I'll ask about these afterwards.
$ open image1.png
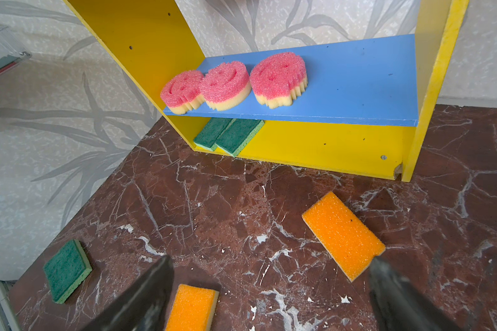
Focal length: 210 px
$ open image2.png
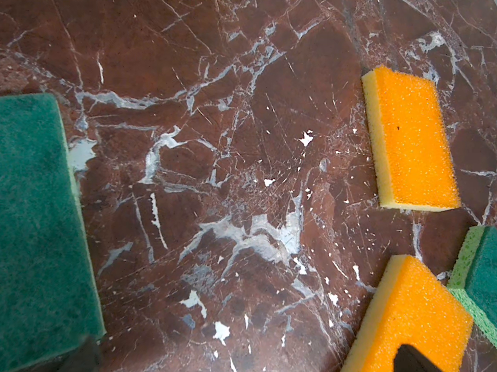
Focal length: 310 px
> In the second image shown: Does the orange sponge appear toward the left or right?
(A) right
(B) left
A
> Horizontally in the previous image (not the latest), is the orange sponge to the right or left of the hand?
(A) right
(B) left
A
